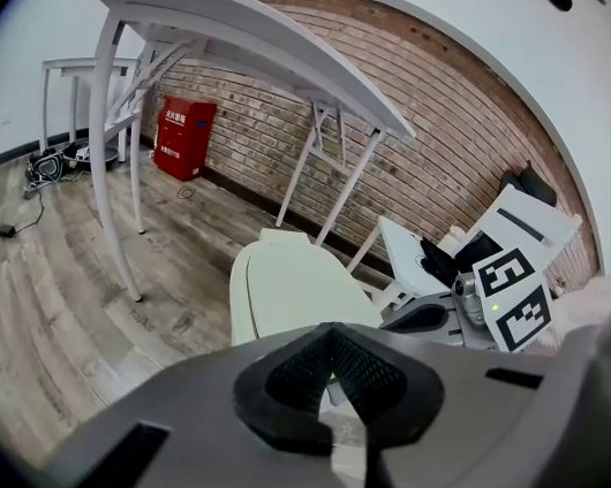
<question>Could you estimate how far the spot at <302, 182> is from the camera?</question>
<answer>101.2 cm.</answer>
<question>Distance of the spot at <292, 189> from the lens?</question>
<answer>93.7 cm.</answer>
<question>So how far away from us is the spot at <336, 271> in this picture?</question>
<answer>34.1 cm.</answer>
